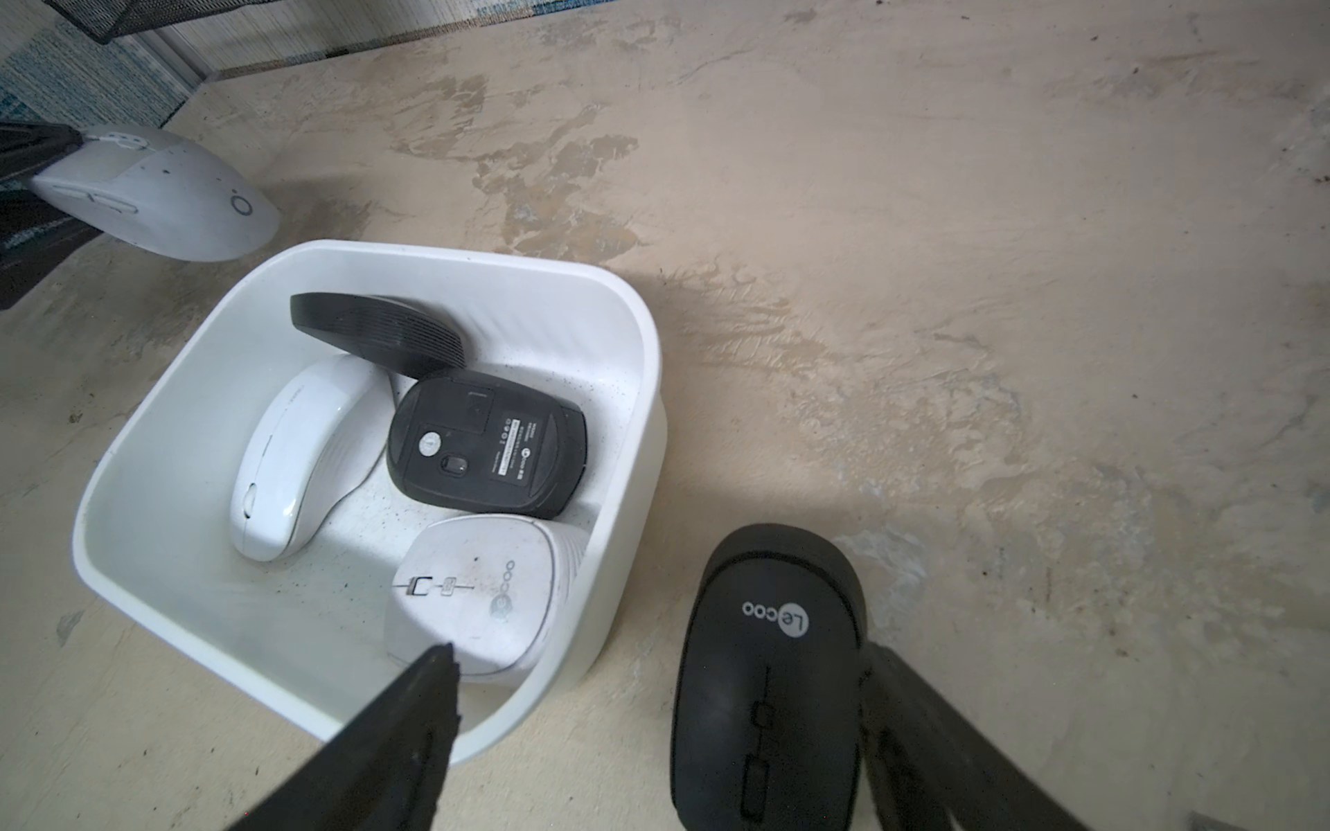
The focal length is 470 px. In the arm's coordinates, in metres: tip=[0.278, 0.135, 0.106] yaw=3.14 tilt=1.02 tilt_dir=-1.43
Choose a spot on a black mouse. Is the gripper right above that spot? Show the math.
Black mouse: pixel (764, 746)
Spot straight below the gripper: (706, 692)
Gap right in the picture ≈ 0.017 m
Gap up in the picture ≈ -0.014 m
Picture right, in the arm's axes = (cos(yaw), sin(yaw)) = (cos(3.14), sin(3.14)) = (-1.000, 0.002)
Picture up, in the arm's axes = (-sin(yaw), cos(yaw)) = (-0.002, -1.000)
Move = gap right * picture right + gap up * picture up = 0.017 * (-1.000, 0.002) + (-0.014) * (-0.002, -1.000) = (-0.017, 0.014) m
New position = tip + move = (0.278, 0.135) + (-0.017, 0.014) = (0.261, 0.149) m
Distance to move = sqrt((-0.017)^2 + 0.014^2) = 0.022 m
Lined up (within 0.02 m)? 0.022 >= 0.02, so no
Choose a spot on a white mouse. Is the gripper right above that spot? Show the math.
White mouse: pixel (321, 434)
Spot straight below the gripper: (706, 692)
Gap right in the picture ≈ -0.188 m
Gap up in the picture ≈ 0.106 m
Picture right, in the arm's axes = (cos(yaw), sin(yaw)) = (cos(3.14), sin(3.14)) = (-1.000, 0.002)
Picture up, in the arm's axes = (-sin(yaw), cos(yaw)) = (-0.002, -1.000)
Move = gap right * picture right + gap up * picture up = -0.188 * (-1.000, 0.002) + 0.106 * (-0.002, -1.000) = (0.188, -0.106) m
New position = tip + move = (0.278, 0.135) + (0.188, -0.106) = (0.466, 0.029) m
Distance to move = sqrt(0.188^2 + (-0.106)^2) = 0.216 m
Lined up (within 0.02 m)? 0.216 >= 0.02, so no
